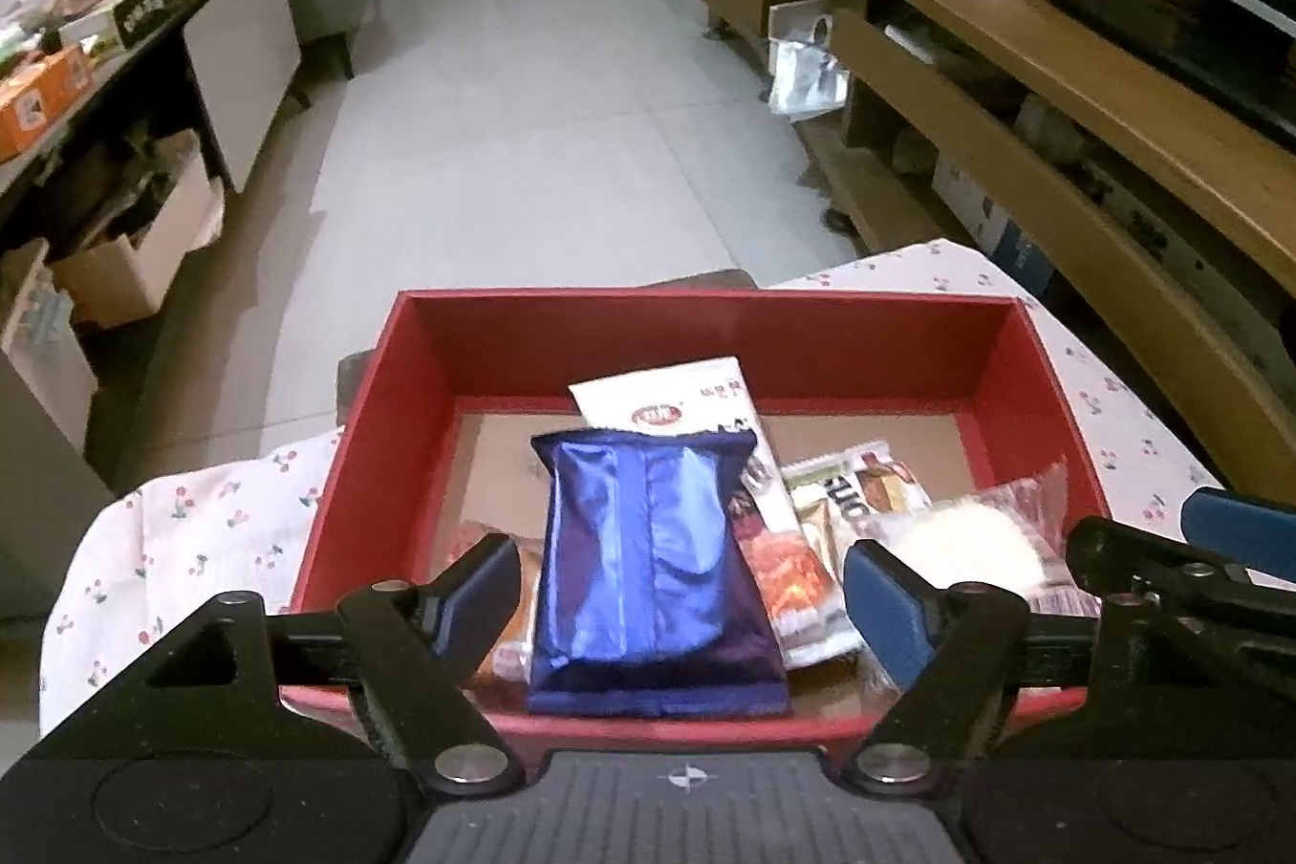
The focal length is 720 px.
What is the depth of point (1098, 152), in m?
0.451
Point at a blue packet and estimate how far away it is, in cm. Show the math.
Location: (648, 612)
Endpoints: (541, 571), (753, 575)
Size in pixels = sqrt((753 - 541)^2 + (575 - 571)^2) = 212 px
Physical size ≈ 6.6 cm
Depth = focal length * physical size / size in pixels = 720 * 6.6 / 212 = 22.4 cm
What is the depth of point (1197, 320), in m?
0.342
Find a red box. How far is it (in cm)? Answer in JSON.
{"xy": [457, 357], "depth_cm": 32.4}
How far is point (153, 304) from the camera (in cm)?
61.2
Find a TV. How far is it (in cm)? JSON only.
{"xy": [1226, 30], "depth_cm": 49.0}
